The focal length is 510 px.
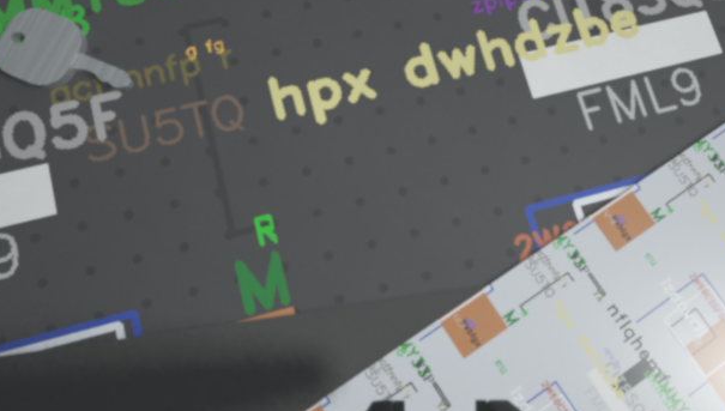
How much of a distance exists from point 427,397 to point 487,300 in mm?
33

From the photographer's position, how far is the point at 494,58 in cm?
16.5

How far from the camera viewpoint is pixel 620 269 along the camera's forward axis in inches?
5.93

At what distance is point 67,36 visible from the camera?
160 millimetres

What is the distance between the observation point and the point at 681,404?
0.143 meters

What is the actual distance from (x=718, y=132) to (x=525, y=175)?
66 millimetres

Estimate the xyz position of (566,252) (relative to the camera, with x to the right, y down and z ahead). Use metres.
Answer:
(0.062, 0.014, 0.152)

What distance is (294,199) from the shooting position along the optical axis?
0.507ft

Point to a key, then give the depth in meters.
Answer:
(50,52), 0.159 meters

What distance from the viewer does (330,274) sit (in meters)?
0.150

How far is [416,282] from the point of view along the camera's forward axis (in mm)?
150

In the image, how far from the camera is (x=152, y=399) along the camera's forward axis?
0.142m

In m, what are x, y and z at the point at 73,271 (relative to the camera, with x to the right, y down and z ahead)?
(-0.083, 0.019, 0.149)
